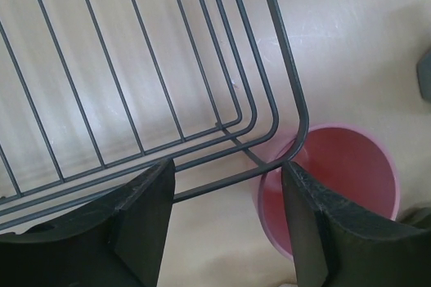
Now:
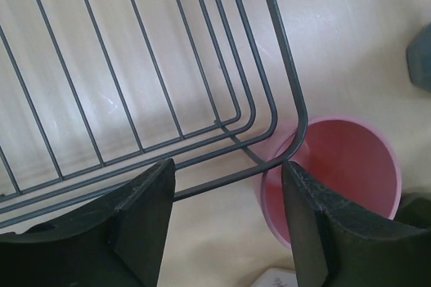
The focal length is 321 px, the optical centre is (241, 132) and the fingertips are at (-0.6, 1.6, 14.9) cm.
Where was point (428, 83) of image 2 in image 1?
out of view
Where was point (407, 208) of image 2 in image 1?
[419, 223]
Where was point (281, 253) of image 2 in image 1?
[293, 268]
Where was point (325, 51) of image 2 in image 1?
[333, 62]
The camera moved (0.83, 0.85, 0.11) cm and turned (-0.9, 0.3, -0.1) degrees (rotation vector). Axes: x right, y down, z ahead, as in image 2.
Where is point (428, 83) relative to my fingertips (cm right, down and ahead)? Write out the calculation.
Same point in image 1: out of view, so can't triangulate
Estimated depth ≈ 24.7 cm
Right of the camera ≈ 14.6 cm
Down from the camera ≈ -3.8 cm
From the fingertips = (right, down, depth) - fingertips = (14.6, -3.8, 24.7) - (-0.6, 1.6, 14.9) = (15.2, -5.4, 9.8) cm
Between the fingers? no
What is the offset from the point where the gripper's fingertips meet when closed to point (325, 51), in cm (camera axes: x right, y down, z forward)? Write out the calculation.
Same point in image 1: (333, 62)
Lens distortion: small
With the camera's turn undone = (333, 62) rotated by (0.9, -0.3, 0.1) degrees = (332, 57)
Disparity in x = 332 - 325 = 7 px, too small to triangulate
Estimated depth ≈ 26.6 cm
Right of the camera = (x - centre x) · depth / focal length = (325 - 241) · 26.6 / 321 = 7.0 cm
Down from the camera = (y - centre y) · depth / focal length = (51 - 132) · 26.6 / 321 = -6.7 cm
From the fingertips = (right, down, depth) - fingertips = (7.0, -6.7, 26.6) - (-0.6, 1.6, 14.9) = (7.6, -8.3, 11.7) cm
Between the fingers? no
